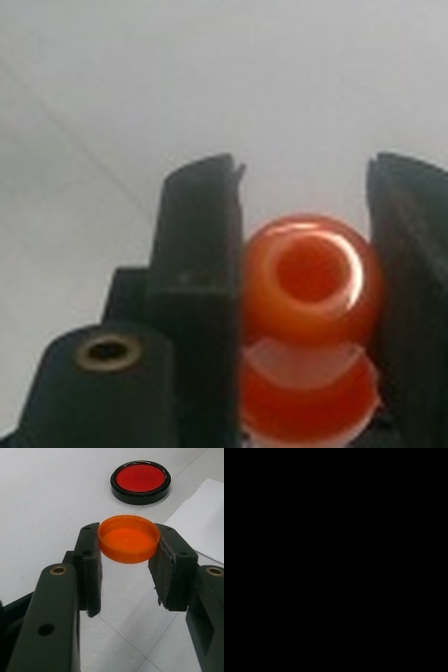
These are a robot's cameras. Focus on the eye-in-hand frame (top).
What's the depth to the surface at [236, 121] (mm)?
Close to 347 mm.
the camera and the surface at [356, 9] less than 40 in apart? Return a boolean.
True
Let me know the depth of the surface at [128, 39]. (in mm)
About 415 mm from the camera.
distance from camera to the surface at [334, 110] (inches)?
13.6 in, roughly.
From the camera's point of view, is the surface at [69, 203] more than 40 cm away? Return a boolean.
False
